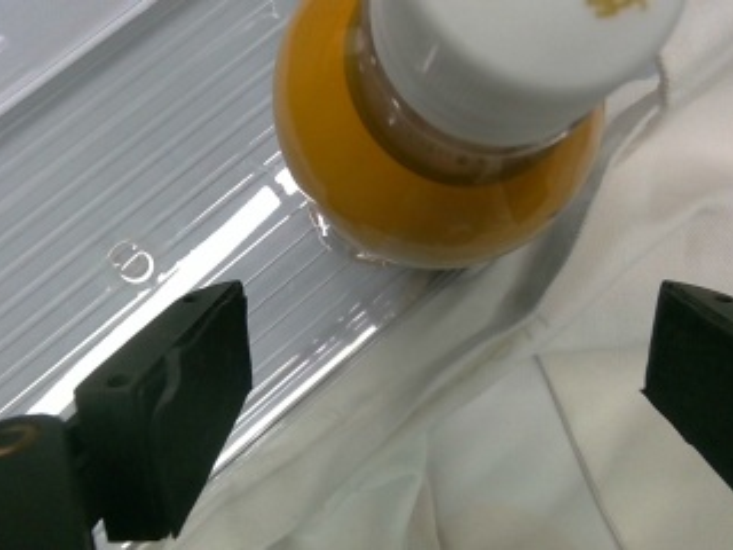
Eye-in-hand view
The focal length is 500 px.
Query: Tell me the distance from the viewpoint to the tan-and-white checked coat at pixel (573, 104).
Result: not in the image
